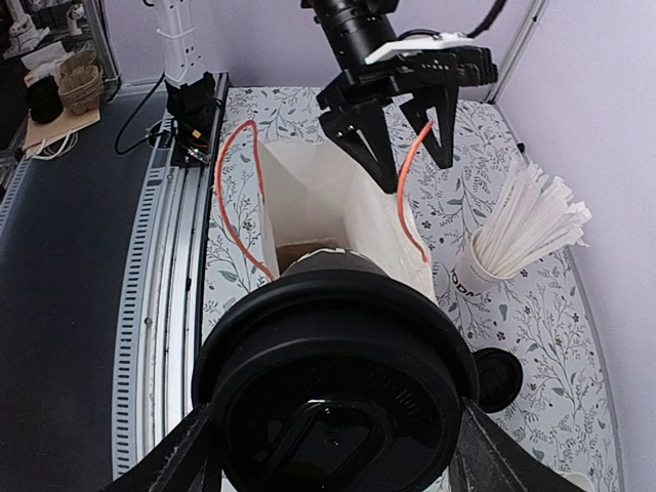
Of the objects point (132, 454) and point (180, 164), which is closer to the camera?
point (132, 454)

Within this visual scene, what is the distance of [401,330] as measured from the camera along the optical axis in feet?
0.277

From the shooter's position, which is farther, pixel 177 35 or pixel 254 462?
pixel 177 35

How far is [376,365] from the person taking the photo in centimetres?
7.9

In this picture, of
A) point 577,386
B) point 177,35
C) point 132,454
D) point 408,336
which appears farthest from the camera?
point 577,386

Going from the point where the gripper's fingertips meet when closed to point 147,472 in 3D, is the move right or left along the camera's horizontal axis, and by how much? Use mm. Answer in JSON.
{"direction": "left", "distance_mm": 40}

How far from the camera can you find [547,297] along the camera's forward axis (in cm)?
56.5

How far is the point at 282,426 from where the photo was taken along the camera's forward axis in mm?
83

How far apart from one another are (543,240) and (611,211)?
0.308 metres

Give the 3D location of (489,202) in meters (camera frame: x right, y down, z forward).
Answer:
(0.326, -0.085, 0.660)

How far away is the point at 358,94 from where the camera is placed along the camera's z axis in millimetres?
250

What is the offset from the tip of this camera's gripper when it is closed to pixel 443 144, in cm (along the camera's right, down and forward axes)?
(9.9, -14.1, 19.8)

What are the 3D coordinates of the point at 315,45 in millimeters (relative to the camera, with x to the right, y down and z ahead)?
(-34, -457, 718)

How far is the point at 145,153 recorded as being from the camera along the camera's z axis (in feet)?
2.037

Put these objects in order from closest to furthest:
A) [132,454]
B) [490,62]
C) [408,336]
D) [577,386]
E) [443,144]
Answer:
[408,336], [490,62], [443,144], [132,454], [577,386]

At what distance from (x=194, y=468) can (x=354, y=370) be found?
51 mm

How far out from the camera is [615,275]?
0.514m

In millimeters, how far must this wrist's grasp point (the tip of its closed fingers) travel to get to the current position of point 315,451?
11

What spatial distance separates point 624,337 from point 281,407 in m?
0.707

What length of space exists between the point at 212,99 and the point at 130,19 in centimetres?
30.0

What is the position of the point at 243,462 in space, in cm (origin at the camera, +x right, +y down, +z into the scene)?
(-2.5, 6.3, 8.5)

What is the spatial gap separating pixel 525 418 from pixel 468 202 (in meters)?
0.415

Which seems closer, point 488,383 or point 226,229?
point 488,383

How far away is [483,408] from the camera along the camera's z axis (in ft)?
1.322

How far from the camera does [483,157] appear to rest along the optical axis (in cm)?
72.4

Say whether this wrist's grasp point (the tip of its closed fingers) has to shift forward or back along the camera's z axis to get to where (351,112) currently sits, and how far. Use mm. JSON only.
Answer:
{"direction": "forward", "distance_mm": 155}

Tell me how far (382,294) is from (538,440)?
566 millimetres
